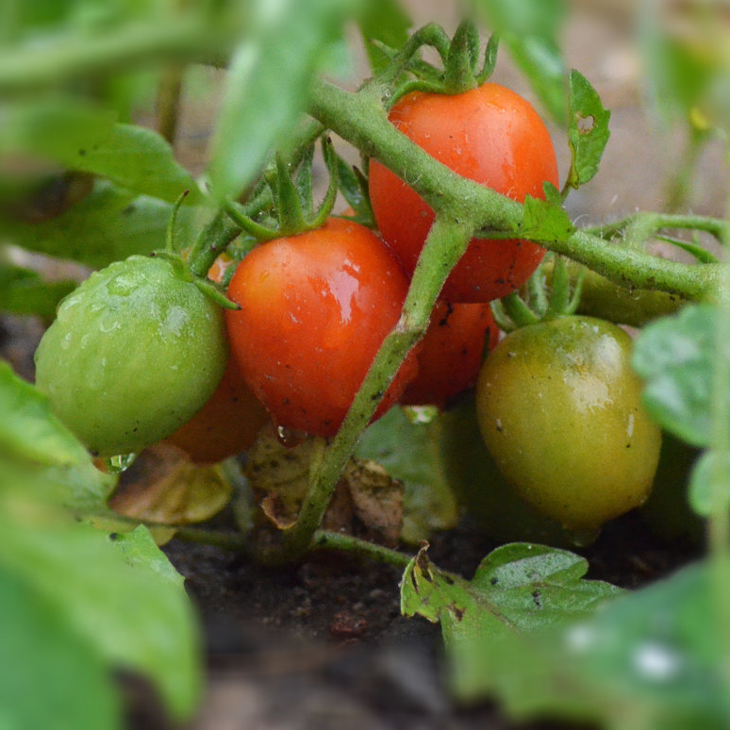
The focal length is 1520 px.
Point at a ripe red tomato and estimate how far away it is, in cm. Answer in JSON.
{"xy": [480, 157], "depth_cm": 39.6}
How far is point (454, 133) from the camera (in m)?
0.399
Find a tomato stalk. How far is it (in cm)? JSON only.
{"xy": [510, 212], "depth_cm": 37.7}
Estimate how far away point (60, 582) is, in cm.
24.9
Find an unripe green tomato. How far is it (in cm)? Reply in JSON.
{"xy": [569, 421], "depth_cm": 40.3}
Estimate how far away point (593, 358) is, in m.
0.410
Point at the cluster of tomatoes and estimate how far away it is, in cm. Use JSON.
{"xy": [344, 319], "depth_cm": 39.3}
